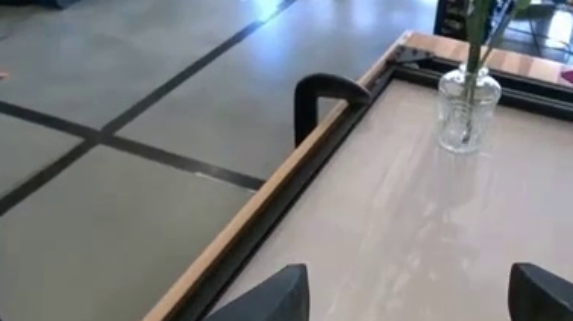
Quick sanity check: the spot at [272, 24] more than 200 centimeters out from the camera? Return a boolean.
true
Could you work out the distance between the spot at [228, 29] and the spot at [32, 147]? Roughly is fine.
138 centimeters
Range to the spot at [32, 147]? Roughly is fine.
216 centimeters
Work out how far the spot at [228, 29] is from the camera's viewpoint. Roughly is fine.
311 centimeters
